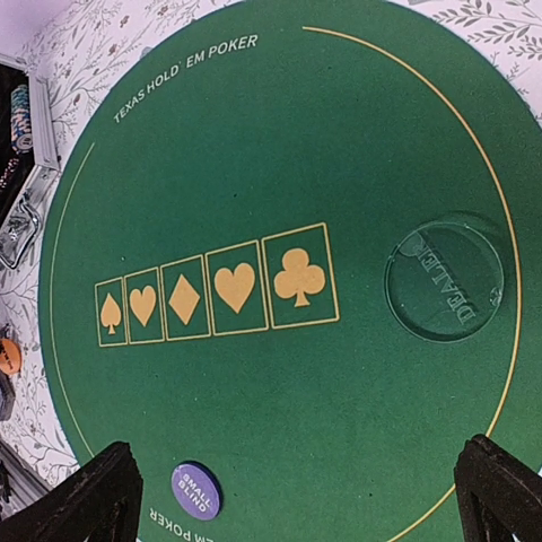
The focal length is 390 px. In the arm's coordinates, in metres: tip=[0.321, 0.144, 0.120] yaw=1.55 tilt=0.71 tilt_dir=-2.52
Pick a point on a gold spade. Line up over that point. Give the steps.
Gold spade: pixel (112, 311)
Where the gripper would land: (395, 388)
Error right in the picture ≈ -0.231 m
Error up in the picture ≈ 0.044 m
Picture right, in the arm's axes = (cos(yaw), sin(yaw)) = (cos(1.55), sin(1.55)) = (0.021, 1.000)
Picture up, in the arm's axes = (-sin(yaw), cos(yaw)) = (-1.000, 0.021)
Move = error right · picture right + error up · picture up = -0.231 · (0.021, 1.000) + 0.044 · (-1.000, 0.021) = (-0.049, -0.230) m
Goal = tip + move = (0.321, 0.144) + (-0.049, -0.230) = (0.272, -0.086) m
Distance to move = √((-0.049)² + (-0.230)²) = 0.235 m
Lined up before moving (within 0.02 m)? 0.235 ≥ 0.02, so no
